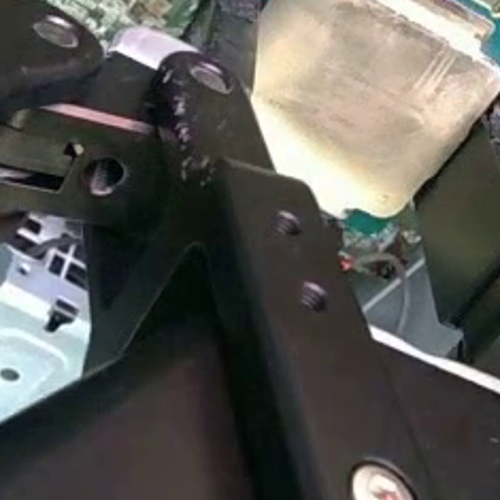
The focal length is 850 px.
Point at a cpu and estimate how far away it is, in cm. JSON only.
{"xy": [371, 69], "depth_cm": 14.1}
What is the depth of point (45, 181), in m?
0.10
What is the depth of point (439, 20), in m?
0.14
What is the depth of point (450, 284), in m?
0.14
